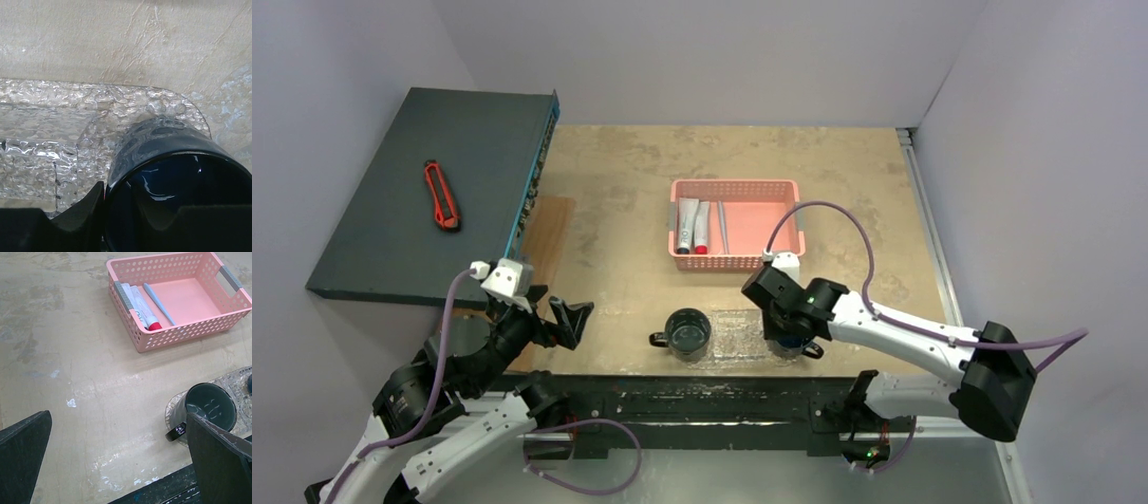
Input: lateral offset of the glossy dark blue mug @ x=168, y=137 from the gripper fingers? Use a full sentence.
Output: The side-to-side move that centers the gripper on the glossy dark blue mug @ x=168, y=137 is 0.030 metres to the right.
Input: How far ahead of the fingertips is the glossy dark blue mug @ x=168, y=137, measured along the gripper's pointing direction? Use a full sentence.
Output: In the pointing direction, the distance still to close between the jaws and the glossy dark blue mug @ x=168, y=137 is 0.012 metres.
